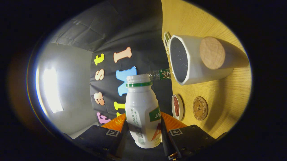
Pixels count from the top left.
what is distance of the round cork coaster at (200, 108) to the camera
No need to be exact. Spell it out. Fourteen centimetres
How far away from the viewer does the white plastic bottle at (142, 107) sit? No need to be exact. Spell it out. Nine centimetres
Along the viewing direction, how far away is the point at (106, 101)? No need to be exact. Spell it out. Ninety-four centimetres
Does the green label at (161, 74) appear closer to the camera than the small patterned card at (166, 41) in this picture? Yes
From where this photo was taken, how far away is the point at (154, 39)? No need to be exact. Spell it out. Seventy-four centimetres
